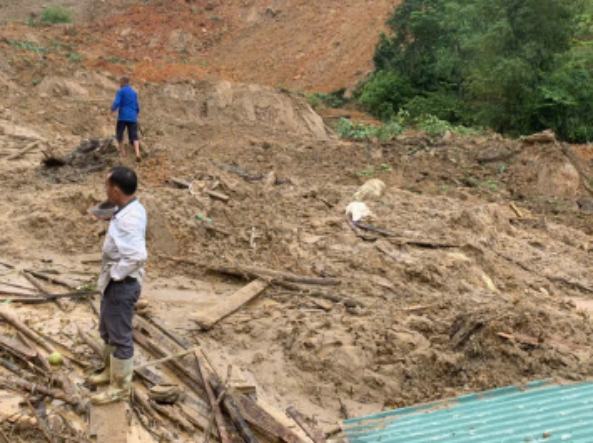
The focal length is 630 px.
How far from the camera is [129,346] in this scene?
454 cm

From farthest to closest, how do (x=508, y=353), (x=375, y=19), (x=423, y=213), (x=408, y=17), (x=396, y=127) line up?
1. (x=375, y=19)
2. (x=408, y=17)
3. (x=396, y=127)
4. (x=423, y=213)
5. (x=508, y=353)

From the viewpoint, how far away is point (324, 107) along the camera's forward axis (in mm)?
25408

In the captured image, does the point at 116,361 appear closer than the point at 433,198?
Yes

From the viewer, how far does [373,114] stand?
24.9m

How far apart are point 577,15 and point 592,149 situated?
15.8ft

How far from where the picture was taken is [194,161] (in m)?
12.0

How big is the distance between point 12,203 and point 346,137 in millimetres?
12648

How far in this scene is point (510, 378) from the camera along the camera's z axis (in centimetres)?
574

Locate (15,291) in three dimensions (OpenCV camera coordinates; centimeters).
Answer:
(-283, 71, 607)

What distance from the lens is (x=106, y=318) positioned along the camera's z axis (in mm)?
4494

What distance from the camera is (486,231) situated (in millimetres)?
10330

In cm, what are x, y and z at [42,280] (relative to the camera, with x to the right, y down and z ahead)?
(-276, 64, 659)

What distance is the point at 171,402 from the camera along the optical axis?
4.87 metres

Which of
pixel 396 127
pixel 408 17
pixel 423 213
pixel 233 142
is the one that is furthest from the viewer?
pixel 408 17

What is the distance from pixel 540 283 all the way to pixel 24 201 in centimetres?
723

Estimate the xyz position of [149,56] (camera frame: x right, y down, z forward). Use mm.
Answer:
(-8192, -9235, 34039)

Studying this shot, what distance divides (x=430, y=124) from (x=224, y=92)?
676cm

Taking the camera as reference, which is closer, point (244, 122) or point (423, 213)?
point (423, 213)

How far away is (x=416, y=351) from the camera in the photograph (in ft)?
20.0

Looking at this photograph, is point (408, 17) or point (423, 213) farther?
point (408, 17)

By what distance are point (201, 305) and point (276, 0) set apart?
36.5m

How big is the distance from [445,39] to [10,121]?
16437 millimetres
